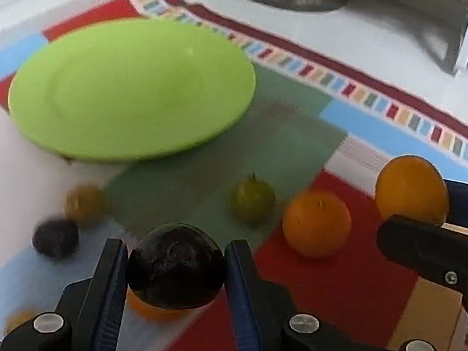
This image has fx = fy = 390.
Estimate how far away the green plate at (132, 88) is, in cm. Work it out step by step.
Physical size ~ 21.7 cm
Edge pixels: (10, 108), (253, 70)
Size in the image = sqrt((253 - 10)**2 + (108 - 70)**2) = 246 px
Depth = focal length * physical size / size in the image = 390 * 21.7 / 246 = 34.4 cm
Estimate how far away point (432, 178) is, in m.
0.132
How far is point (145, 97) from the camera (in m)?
0.342
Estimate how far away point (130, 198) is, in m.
0.265
